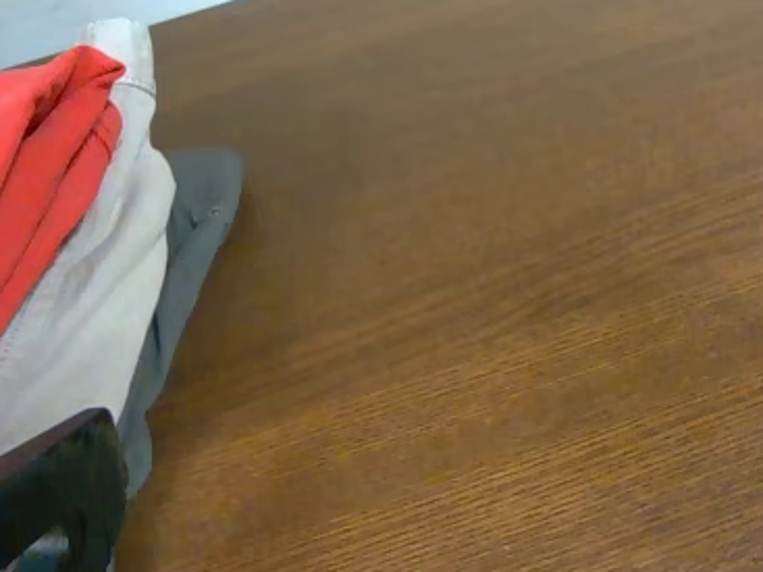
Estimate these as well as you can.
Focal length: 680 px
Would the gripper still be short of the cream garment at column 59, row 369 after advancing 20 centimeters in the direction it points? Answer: no
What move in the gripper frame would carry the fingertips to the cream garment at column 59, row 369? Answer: left 13.5 centimeters, down 7.9 centimeters, forward 10.9 centimeters
